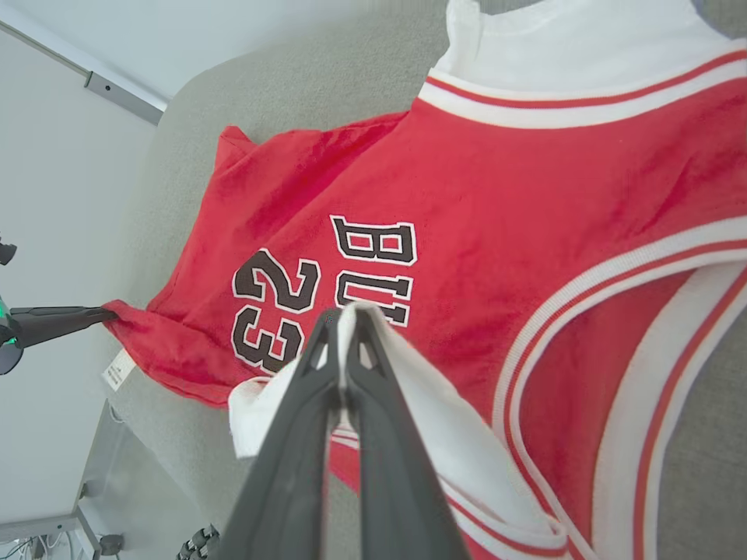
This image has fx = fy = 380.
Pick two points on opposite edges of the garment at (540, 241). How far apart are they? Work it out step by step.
Real span ≈ 26.6 cm
Edges: (283, 134), (732, 321)
Span in pixels = √((732 − 283)² + (321 − 134)²) = 486 px
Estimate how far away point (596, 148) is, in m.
0.17
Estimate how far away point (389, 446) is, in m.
0.06
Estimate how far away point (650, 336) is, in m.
0.15
